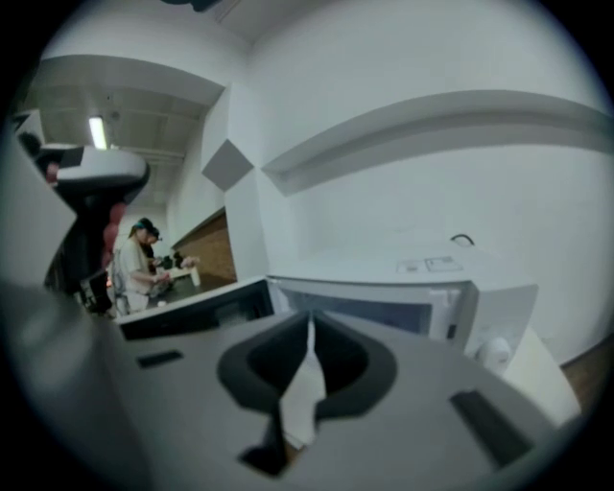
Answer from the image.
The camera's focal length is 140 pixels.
(1) What is the depth value of the spot at (291, 215)?
A. 547 mm
B. 236 mm
C. 359 mm
D. 832 mm
Solution: D
(2) Looking at this photo, what's the depth of the spot at (312, 266)?
A. 187 mm
B. 327 mm
Solution: B
(3) what is distance of the spot at (296, 222) to the camera
A. 2165 mm
B. 1330 mm
C. 817 mm
D. 3524 mm
Solution: C
